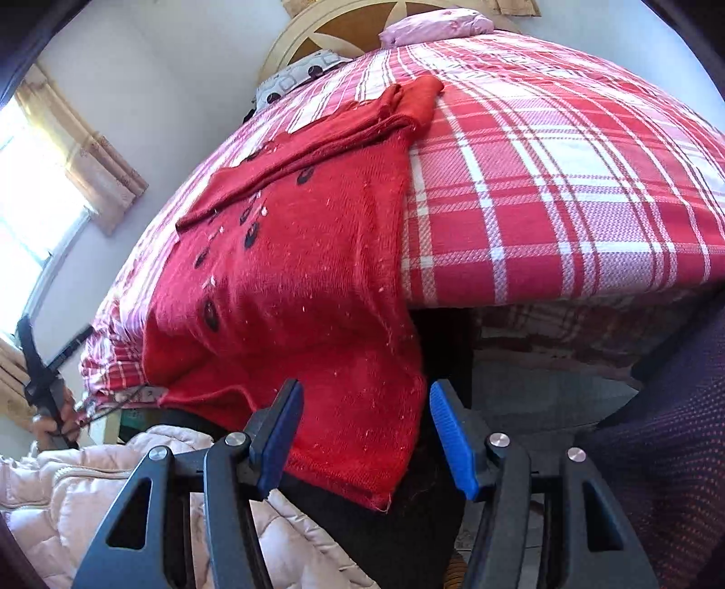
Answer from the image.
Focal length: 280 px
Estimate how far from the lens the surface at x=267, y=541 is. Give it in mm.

109

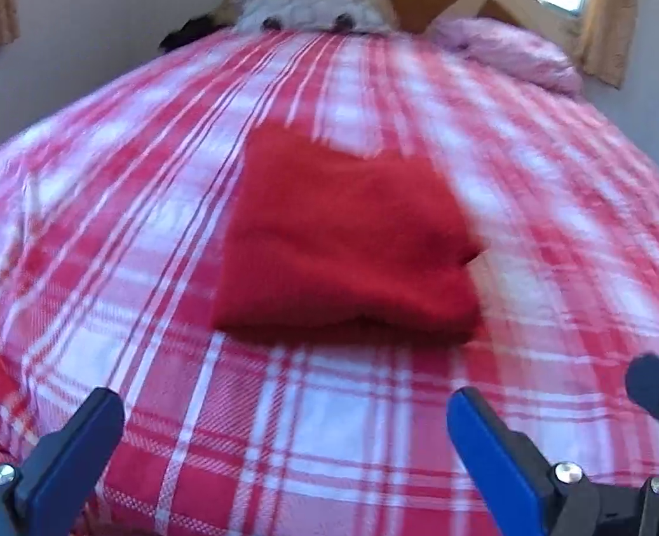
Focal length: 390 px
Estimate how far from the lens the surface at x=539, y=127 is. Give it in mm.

720

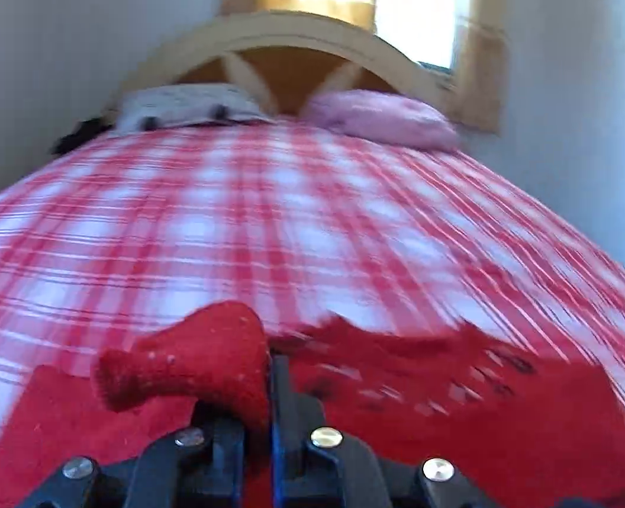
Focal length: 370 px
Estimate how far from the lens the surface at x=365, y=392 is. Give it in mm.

241

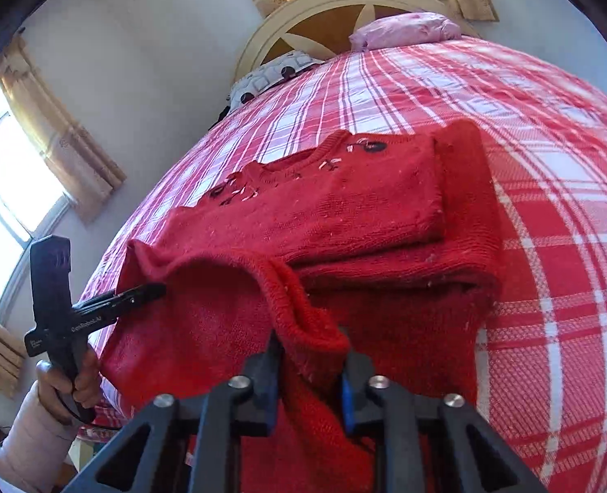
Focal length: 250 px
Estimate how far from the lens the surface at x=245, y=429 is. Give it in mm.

57

